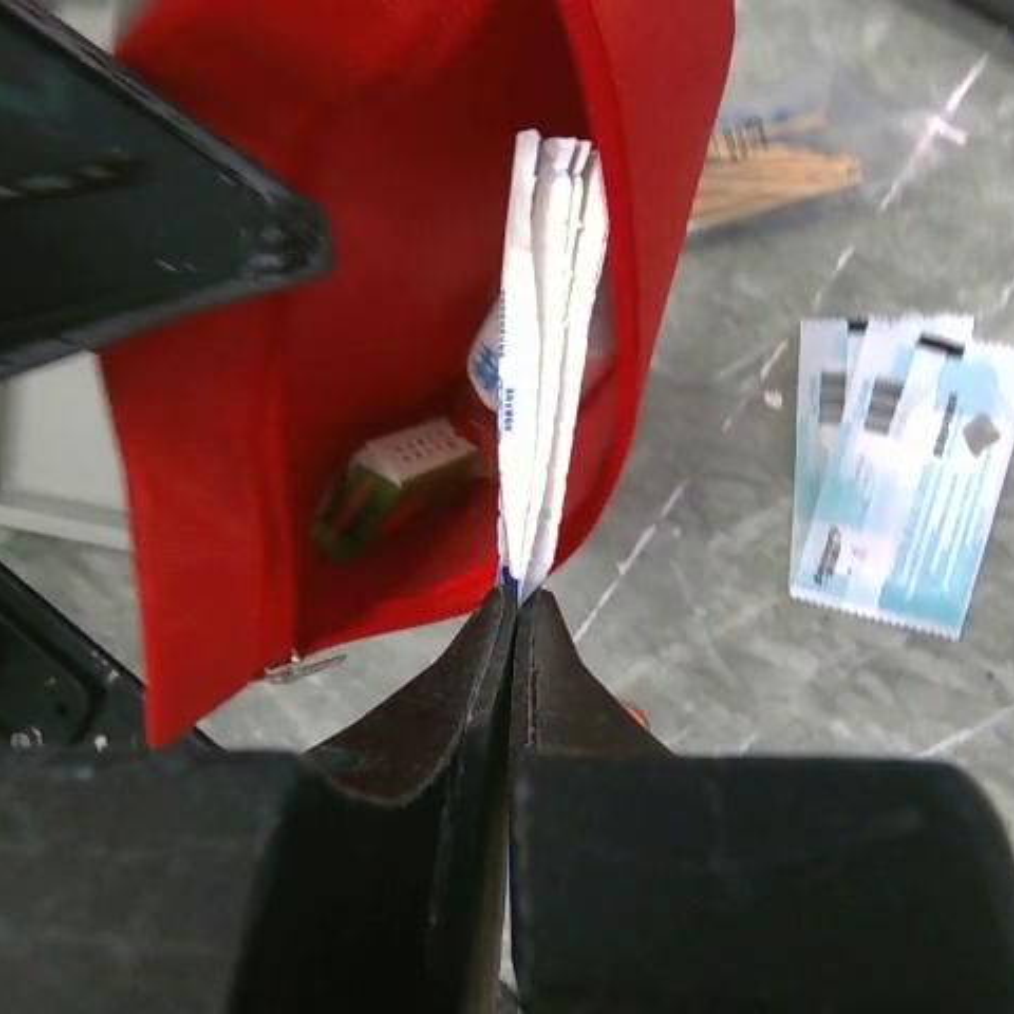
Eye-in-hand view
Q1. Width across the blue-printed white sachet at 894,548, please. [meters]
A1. It measures about 0.058 meters.

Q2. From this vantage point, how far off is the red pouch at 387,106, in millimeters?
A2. Roughly 144 millimeters.

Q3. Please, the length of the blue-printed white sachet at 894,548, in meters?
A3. Somewhere around 0.103 meters.

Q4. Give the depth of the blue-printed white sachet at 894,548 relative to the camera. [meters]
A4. That's 0.295 meters.

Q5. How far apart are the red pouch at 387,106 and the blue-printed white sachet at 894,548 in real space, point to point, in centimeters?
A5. The distance is about 23.0 centimeters.

